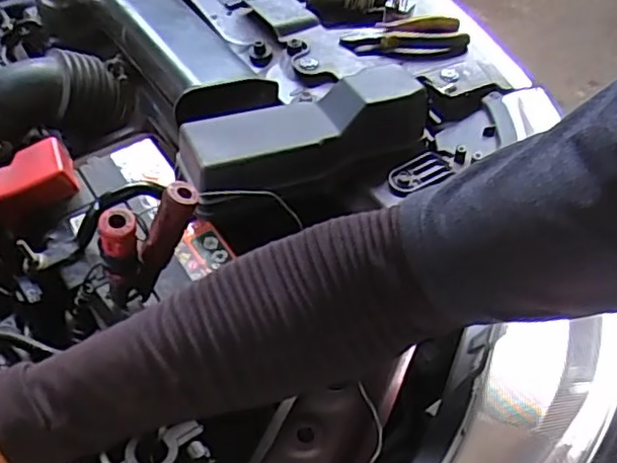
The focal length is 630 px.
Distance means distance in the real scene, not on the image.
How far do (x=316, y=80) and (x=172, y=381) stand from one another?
0.427 m

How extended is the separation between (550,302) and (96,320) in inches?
13.74

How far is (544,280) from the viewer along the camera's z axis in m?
0.304

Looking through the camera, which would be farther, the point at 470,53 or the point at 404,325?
the point at 470,53

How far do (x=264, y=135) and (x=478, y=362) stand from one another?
25.7 cm

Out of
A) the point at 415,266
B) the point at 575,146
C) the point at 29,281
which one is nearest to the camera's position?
the point at 575,146

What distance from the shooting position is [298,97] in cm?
66.4

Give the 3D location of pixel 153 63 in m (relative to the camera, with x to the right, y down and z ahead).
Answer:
(-0.152, -0.165, 0.625)

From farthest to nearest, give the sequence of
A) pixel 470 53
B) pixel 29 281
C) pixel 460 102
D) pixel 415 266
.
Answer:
pixel 470 53 > pixel 460 102 > pixel 29 281 > pixel 415 266

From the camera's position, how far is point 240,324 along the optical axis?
0.327 meters

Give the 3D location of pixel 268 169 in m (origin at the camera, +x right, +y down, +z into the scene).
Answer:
(-0.033, -0.051, 0.524)

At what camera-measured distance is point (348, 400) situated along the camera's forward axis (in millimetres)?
374

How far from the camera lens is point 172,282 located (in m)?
0.508

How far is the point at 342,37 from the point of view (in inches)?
28.25

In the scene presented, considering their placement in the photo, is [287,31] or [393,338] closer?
[393,338]

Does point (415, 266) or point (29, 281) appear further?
point (29, 281)

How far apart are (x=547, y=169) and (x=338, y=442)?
19.1 cm

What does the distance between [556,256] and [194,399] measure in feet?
0.640

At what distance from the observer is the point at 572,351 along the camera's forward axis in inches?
16.07

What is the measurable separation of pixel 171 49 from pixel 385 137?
23.3cm

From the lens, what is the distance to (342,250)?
1.128 feet

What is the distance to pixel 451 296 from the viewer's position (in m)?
0.325

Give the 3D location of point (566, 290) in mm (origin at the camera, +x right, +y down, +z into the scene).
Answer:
(126, 29, 305)
